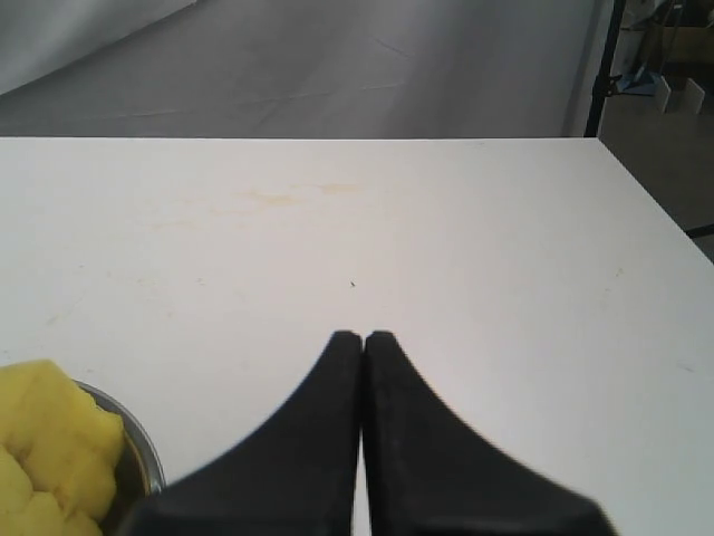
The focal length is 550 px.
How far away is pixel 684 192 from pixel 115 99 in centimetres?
230.3

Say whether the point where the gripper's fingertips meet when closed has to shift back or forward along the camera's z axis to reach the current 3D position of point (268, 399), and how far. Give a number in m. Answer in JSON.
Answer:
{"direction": "forward", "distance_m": 0.227}

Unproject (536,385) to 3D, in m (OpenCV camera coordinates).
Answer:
(0.117, 0.091, 0.361)

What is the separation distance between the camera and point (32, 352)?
14.88 inches

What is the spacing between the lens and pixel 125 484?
0.929 feet

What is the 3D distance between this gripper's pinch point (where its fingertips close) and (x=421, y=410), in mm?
39

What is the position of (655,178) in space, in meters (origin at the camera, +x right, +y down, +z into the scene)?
(1.368, -0.309, 2.538)

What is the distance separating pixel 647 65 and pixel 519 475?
4140 mm

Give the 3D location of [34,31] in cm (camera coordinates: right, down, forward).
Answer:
(-65.9, -43.8, 113.6)

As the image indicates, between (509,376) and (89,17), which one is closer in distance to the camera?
(509,376)

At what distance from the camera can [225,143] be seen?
68.6 cm

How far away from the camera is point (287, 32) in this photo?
1.16 m

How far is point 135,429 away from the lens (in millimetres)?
287

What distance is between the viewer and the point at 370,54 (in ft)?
3.88

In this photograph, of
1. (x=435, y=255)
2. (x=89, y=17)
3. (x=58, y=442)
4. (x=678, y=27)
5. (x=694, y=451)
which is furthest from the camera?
(x=678, y=27)

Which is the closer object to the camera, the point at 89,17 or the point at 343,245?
the point at 343,245

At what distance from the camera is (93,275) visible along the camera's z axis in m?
0.45

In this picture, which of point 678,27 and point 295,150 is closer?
point 295,150

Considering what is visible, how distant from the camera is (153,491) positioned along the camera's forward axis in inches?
10.19

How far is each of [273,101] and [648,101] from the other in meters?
3.05

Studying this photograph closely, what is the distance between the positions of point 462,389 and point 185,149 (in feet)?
1.54

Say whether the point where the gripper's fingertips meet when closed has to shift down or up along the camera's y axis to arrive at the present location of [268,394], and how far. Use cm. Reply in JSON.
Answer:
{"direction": "down", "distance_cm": 6.1}

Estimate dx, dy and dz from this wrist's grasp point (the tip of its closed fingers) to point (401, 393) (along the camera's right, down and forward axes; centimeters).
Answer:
(0.6, -1.0, -3.2)

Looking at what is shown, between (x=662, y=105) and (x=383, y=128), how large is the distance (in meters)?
2.85

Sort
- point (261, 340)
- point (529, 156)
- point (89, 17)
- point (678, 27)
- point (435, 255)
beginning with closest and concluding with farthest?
point (261, 340) < point (435, 255) < point (529, 156) < point (89, 17) < point (678, 27)

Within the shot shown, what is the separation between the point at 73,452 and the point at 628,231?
481mm

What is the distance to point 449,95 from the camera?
1220mm
